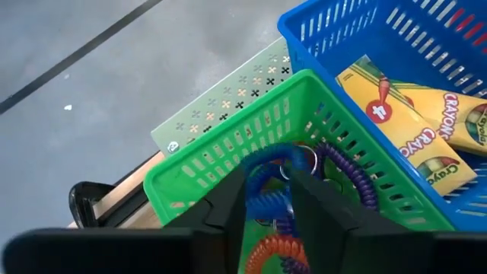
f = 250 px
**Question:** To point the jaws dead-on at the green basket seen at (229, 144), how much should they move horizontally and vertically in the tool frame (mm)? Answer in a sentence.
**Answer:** Relative to where the gripper currently aims, the green basket seen at (229, 144) lies 19 millimetres to the left and 3 millimetres up.

